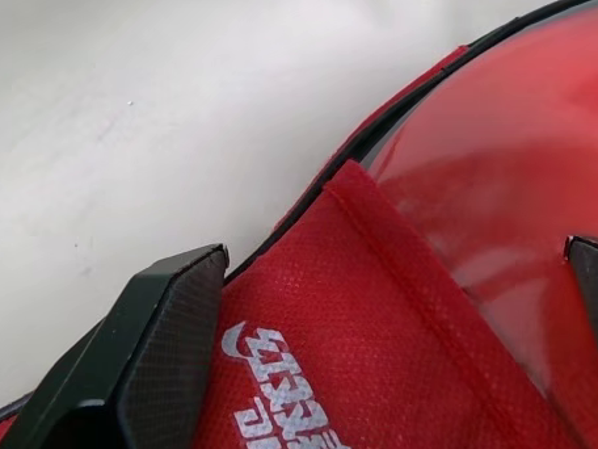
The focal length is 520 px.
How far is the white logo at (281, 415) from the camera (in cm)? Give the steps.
Real span ≈ 1.4 cm
Edge pixels: (239, 430), (317, 403)
Span in pixels = sqrt((317 - 239)^2 + (430 - 403)^2) = 83 px
Depth = focal length * real span / span in pixels = 520 * 1.4 / 83 = 8.8 cm
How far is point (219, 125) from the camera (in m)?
0.175
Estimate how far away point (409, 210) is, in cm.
11.3
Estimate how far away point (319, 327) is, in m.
0.100
